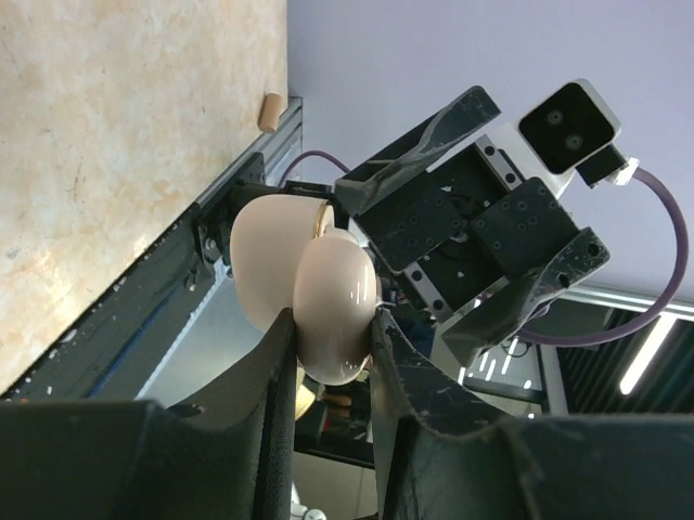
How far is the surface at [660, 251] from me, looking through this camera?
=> About 85.6 cm from the camera.
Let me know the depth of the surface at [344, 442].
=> It's roughly 472.9 cm from the lens.
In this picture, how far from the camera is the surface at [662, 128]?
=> Around 71.8 cm.
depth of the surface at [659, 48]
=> Maybe 65.8 cm.
